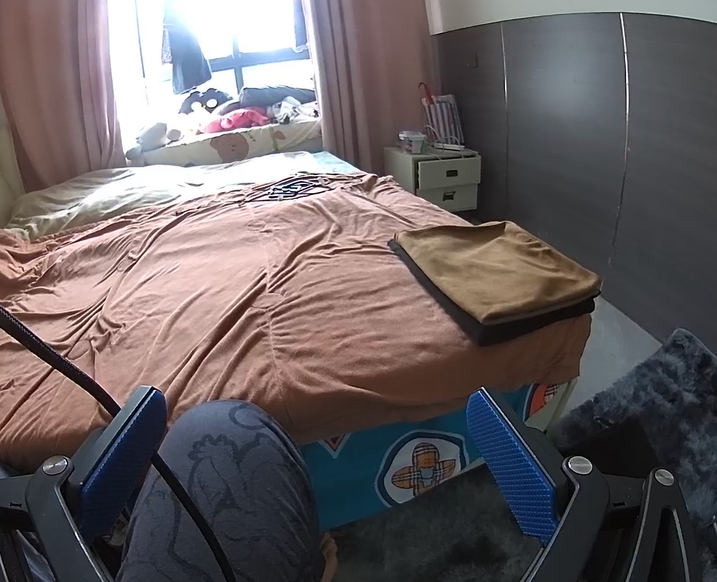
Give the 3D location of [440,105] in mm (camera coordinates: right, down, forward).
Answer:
(493, -1071, 1951)

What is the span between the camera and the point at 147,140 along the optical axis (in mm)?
1677

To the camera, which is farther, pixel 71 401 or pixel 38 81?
pixel 38 81

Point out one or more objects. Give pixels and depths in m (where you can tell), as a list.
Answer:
- dark shaggy rug [660, 418]
- black cable [31, 343]
- orange-brown blanket [217, 296]
- tan-brown garment [497, 273]: 0.496 m
- white nightstand [444, 177]: 1.839 m

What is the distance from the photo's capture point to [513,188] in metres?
1.73

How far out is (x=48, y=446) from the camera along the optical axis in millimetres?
272

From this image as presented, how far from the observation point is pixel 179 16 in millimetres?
1604

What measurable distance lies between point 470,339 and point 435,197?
1.58 metres

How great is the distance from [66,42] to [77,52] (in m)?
0.10

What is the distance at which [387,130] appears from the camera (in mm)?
2053

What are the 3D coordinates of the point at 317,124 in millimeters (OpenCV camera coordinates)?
(-212, -930, 1936)

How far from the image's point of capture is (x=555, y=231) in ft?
5.00

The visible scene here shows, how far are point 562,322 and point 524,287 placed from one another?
0.08 metres

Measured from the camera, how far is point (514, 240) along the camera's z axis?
0.58m

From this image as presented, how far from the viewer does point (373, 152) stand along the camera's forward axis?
207.6 centimetres

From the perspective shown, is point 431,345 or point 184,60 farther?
point 184,60

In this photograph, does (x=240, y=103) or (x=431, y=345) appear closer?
(x=431, y=345)

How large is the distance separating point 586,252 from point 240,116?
1.92 metres
